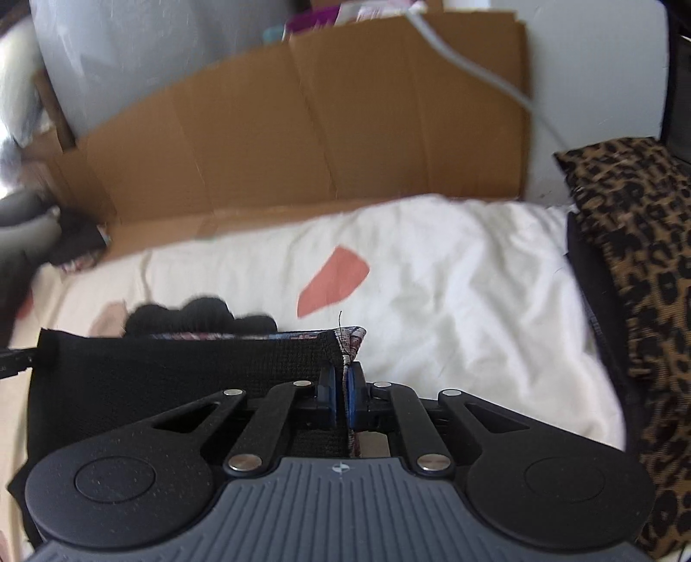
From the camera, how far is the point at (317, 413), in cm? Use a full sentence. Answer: From where the picture was taken, the point at (317, 413) is about 9.1 cm away.
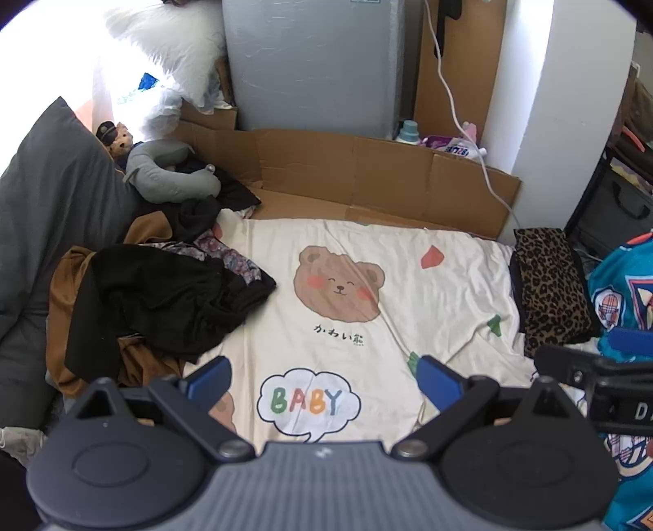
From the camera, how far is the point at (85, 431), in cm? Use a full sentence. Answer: From where the picture was taken, the point at (85, 431) is about 5.3 cm away.
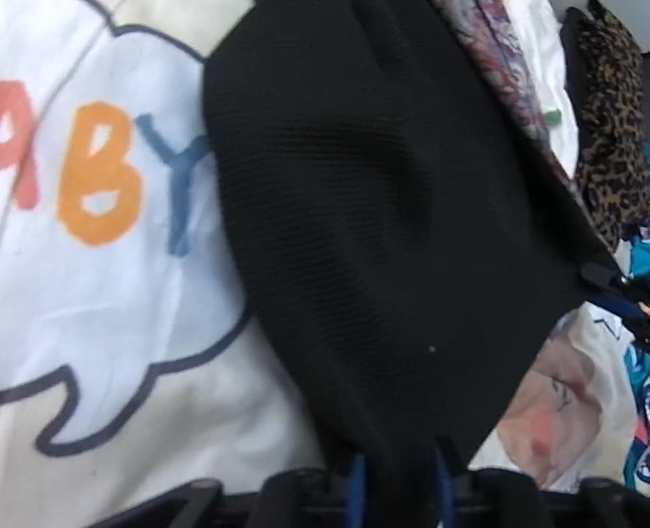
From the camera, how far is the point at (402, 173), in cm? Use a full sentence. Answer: From where the picture was taken, the point at (402, 173) is about 19.1 cm away.
